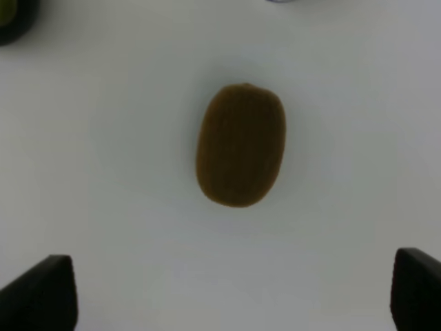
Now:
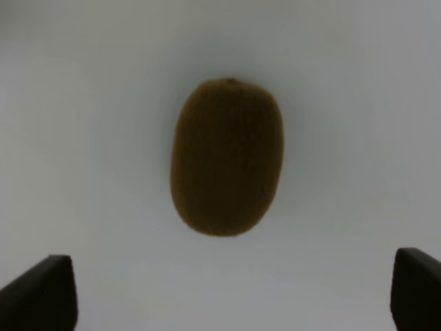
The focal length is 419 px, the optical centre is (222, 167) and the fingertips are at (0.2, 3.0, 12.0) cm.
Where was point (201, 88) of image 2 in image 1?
[225, 88]
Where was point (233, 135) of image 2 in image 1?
[250, 123]
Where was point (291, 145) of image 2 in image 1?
[290, 140]
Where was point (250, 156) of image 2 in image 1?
[262, 140]
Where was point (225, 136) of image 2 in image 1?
[244, 123]
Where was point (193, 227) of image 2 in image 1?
[213, 199]
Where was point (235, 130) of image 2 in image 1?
[252, 119]
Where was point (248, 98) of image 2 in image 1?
[262, 95]
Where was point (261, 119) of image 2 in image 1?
[272, 111]
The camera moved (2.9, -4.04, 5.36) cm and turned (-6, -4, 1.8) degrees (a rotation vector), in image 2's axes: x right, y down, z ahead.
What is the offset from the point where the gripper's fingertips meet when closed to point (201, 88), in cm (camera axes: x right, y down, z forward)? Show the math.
Same point in image 1: (225, 88)
Lens distortion: small
Without the rotation = (225, 88) rotated by (6, 4, -1.8) degrees = (252, 41)
Parallax in x = 252 - 201 = 51 px
Pixels from centre = 252 - 222 = 30 px
Depth = (focal length * move right - pixels from centre * move ahead) / parallax = (419 * 2.9 - 30 * 5.36) / 51 = (1215.1 - 160.8) / 51 = 1054.3 / 51 = 20.7 cm
Right of the camera = (x - centre x) * depth / focal length = (201 - 222) * 20.7 / 419 = -1.0 cm
Down from the camera = (y - centre y) * depth / focal length = (88 - 167) * 20.7 / 419 = -3.9 cm
From the fingertips = (right, down, depth) - fingertips = (-1.0, -3.9, 20.7) - (0.2, 3.0, 12.0) = (-1.2, -6.9, 8.7) cm
Between the fingers? no
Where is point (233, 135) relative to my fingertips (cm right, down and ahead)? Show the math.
Same point in image 1: (250, 123)
Lens distortion: small
Without the rotation = (250, 123) rotated by (6, 4, -1.8) degrees = (278, 76)
Parallax in y = 76 - 135 = -59 px
Pixels from centre = 76 - 167 = -91 px
Depth = (focal length * move down - pixels from centre * move ahead) / parallax = (419 * (-4.04) - (-91) * 5.36) / (-59) = (-1692.76 - (-487.76)) / (-59) = -1205 / (-59) = 20.4 cm
Right of the camera = (x - centre x) * depth / focal length = (233 - 222) * 20.4 / 419 = 0.5 cm
Down from the camera = (y - centre y) * depth / focal length = (135 - 167) * 20.4 / 419 = -1.6 cm
From the fingertips = (right, down, depth) - fingertips = (0.5, -1.6, 20.4) - (0.2, 3.0, 12.0) = (0.3, -4.6, 8.4) cm
Between the fingers? no
